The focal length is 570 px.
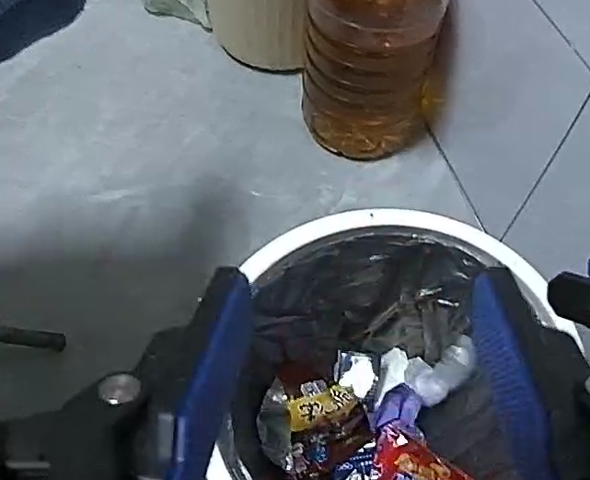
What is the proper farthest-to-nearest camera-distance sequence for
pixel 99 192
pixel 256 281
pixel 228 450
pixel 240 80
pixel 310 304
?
pixel 240 80
pixel 99 192
pixel 310 304
pixel 256 281
pixel 228 450

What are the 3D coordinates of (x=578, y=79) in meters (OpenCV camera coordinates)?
(0.233, -0.126, 0.411)

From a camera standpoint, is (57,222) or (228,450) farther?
(57,222)

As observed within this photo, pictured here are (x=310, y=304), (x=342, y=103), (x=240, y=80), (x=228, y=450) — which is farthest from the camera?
(x=240, y=80)

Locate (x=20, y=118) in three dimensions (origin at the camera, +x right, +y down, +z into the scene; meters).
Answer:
(-0.409, -0.160, 0.754)

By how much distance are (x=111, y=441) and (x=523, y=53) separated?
19.90 inches

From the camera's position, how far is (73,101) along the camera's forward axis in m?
0.770

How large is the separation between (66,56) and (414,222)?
67.8 centimetres

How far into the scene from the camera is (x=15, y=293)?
24.93 inches

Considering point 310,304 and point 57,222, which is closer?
point 310,304

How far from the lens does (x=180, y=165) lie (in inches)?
28.36

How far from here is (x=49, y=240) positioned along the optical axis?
0.666 m

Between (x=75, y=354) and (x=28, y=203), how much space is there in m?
0.219

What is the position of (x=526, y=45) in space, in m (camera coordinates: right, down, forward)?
(0.212, -0.174, 0.466)

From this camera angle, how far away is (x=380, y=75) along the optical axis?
577mm

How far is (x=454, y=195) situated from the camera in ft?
2.274

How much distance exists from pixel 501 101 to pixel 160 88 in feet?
1.573

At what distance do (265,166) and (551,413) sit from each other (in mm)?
658

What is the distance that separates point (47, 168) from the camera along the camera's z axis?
71.6cm

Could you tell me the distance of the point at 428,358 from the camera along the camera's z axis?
0.499 m

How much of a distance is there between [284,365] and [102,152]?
42.6 cm

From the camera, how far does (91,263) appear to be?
655 millimetres

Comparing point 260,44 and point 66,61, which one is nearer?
point 260,44
